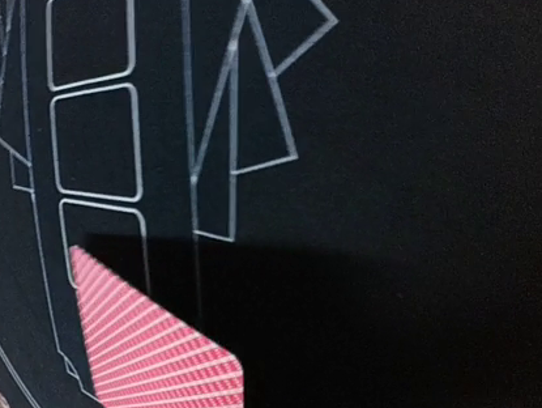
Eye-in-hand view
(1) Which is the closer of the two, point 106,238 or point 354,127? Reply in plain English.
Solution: Pretty sure it's point 354,127.
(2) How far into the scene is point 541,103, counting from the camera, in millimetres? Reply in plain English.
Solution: Roughly 63 millimetres.
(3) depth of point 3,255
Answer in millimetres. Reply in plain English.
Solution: About 185 millimetres from the camera.
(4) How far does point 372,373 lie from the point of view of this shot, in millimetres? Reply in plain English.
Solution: 89 millimetres.
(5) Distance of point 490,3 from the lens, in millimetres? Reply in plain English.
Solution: It's roughly 64 millimetres from the lens.
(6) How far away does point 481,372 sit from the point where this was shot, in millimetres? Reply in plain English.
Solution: 75 millimetres.
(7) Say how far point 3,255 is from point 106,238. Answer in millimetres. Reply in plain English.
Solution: I get 93 millimetres.
